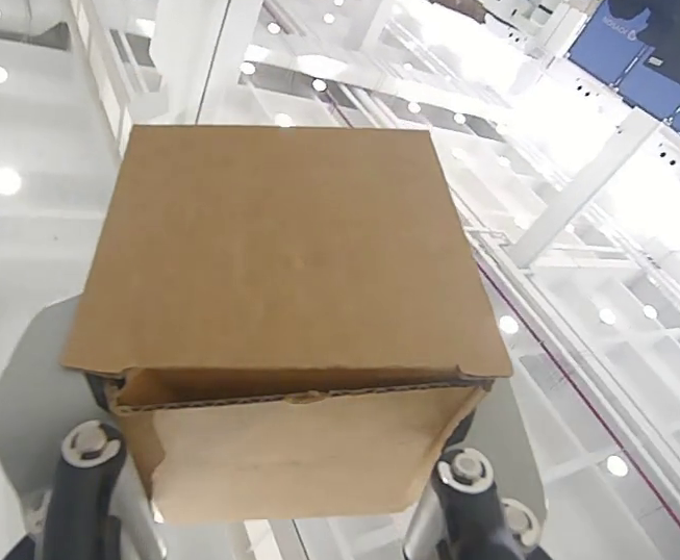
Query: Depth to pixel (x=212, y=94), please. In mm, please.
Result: 8275 mm
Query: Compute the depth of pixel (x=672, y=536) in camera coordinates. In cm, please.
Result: 871.4 cm
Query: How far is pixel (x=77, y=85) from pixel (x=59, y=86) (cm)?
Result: 33.6 cm
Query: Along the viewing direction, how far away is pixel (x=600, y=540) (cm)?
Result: 815.9 cm
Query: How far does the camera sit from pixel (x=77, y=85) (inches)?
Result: 381.9 in
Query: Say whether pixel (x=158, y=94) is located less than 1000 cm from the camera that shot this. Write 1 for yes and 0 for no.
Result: 1
